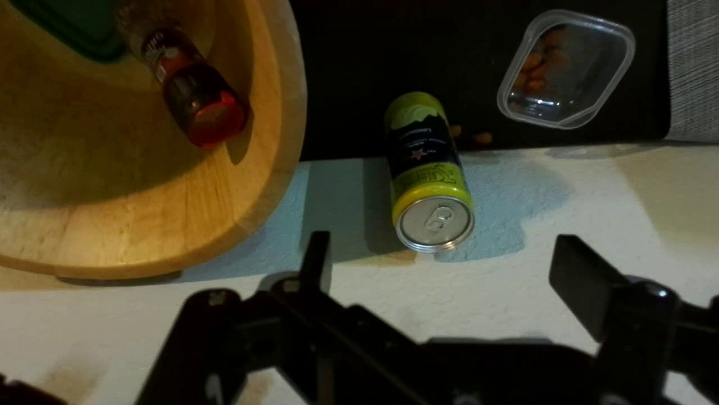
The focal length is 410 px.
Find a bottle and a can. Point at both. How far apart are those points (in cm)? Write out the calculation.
Bottle: pixel (188, 84), depth ≈ 25.1 cm
Can: pixel (424, 151), depth ≈ 29.6 cm
Gap in the image plane ≈ 15.4 cm
Depth gap = 29.6 − 25.1 = 4.5 cm
Distance = √(gap in the image plane² + depth gap²) = √(15.4² + 4.5²) = 16.0 cm
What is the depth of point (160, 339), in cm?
28.2
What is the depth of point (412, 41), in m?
0.34
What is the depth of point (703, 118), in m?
0.38
